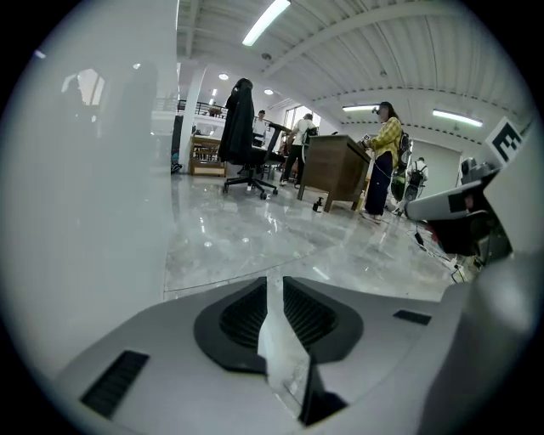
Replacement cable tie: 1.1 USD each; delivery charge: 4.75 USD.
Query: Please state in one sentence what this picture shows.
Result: The picture shows a wide-angle, low view of a bright indoor workspace with several people, furniture and robotic equipment, with a gripper in the foreground.
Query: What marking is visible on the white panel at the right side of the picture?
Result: It bears a black square marker with a white pattern inside, resembling a fiducial tag.
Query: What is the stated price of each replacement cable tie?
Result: The stated price of each replacement cable tie is 1.1 USD.
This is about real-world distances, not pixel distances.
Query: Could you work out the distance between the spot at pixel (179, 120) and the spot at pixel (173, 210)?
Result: 3.04 m
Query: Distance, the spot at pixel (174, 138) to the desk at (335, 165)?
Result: 3.30 m
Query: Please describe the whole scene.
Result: The scene is a large, bright indoor space with a glossy floor and a white ceiling fitted with long lights. Several people stand in the background near a brown wooden desk and an office chair draped with a dark garment. A grey and black gripper occupies the foreground, and a smooth white surface fills the left side.
